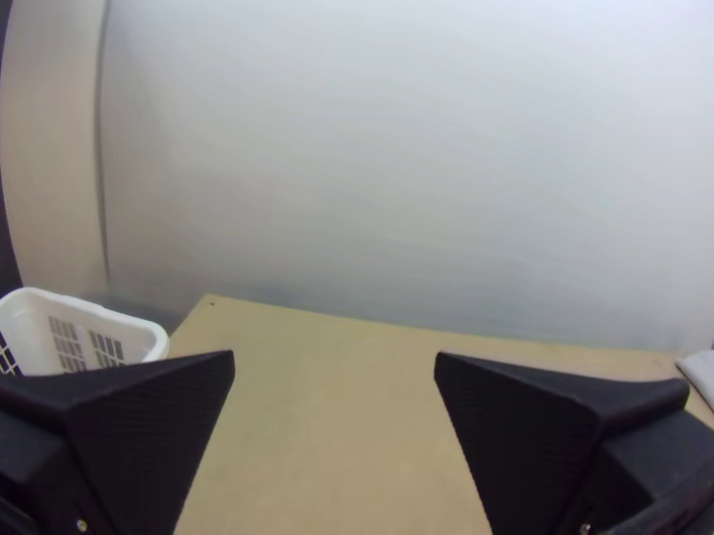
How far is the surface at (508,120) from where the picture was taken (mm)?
507
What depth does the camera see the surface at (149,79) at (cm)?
51.2
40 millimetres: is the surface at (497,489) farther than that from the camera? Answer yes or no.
Yes.
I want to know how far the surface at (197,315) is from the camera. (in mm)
476
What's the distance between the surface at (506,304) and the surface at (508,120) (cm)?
35.5
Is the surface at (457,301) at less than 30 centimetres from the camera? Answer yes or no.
No.
